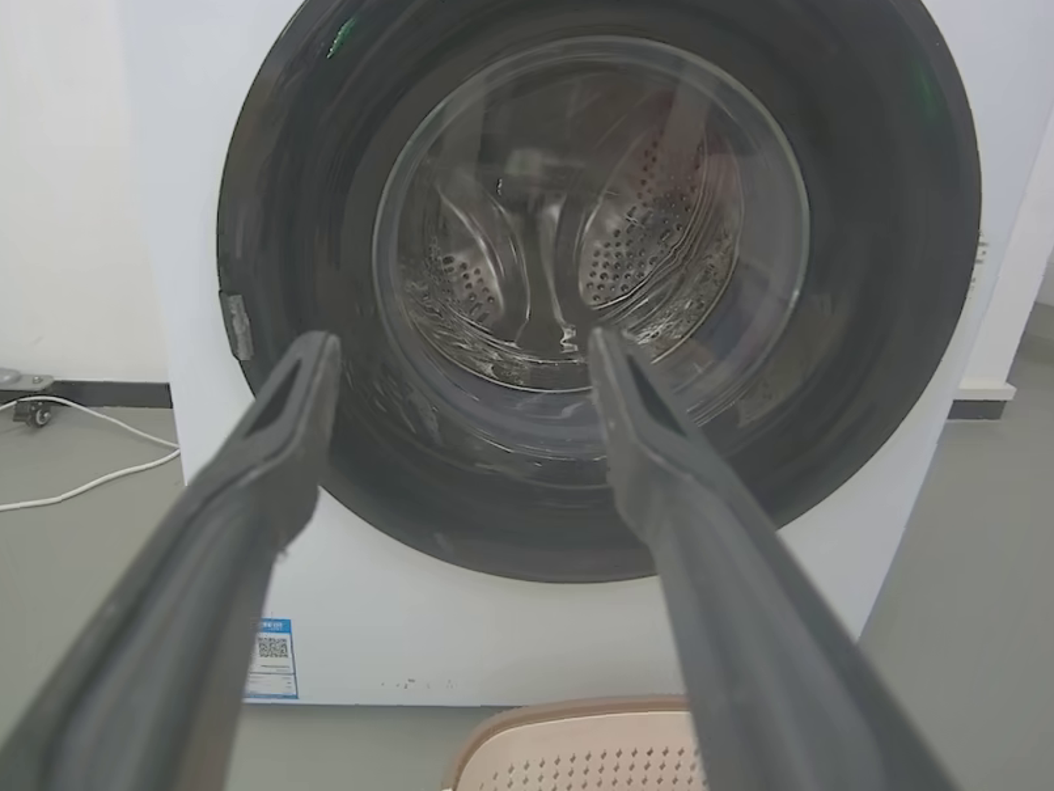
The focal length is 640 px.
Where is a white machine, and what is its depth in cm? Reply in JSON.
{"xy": [553, 97], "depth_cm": 43.7}
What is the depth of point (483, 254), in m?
0.508
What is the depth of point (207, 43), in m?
0.390
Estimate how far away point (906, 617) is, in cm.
78.4
